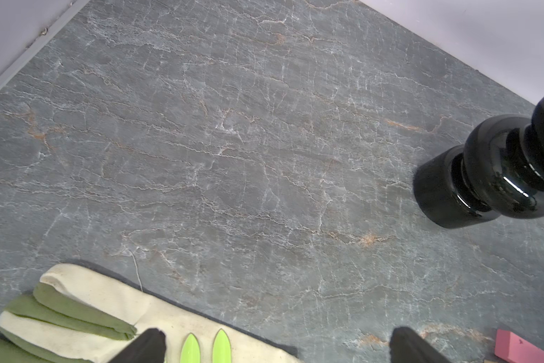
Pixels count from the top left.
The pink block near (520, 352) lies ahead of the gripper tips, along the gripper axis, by 10.5 centimetres.
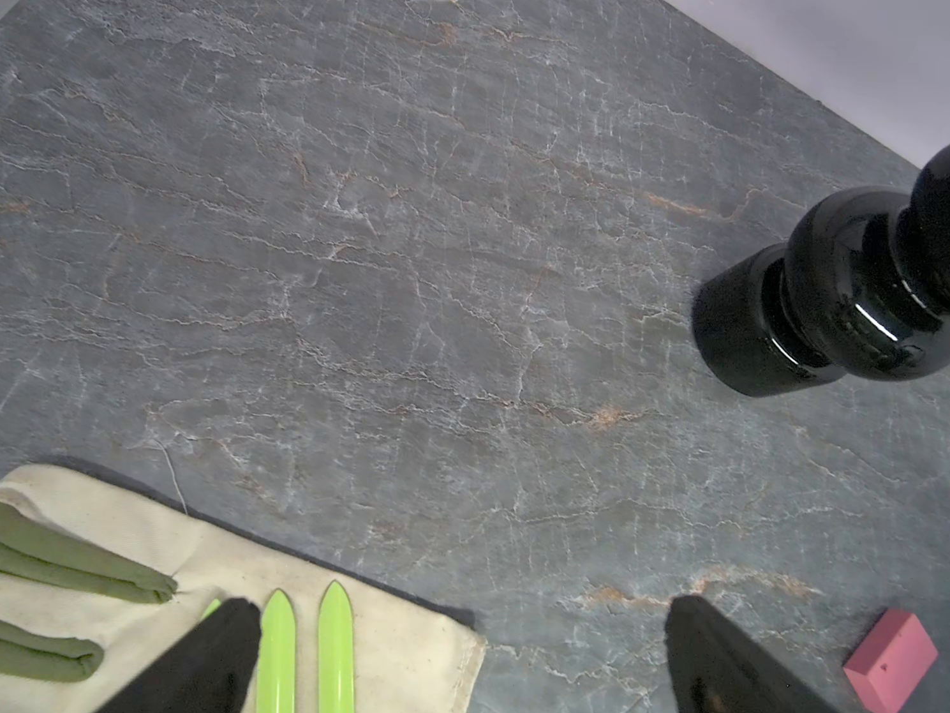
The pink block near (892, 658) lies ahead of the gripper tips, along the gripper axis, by 10.5 centimetres.
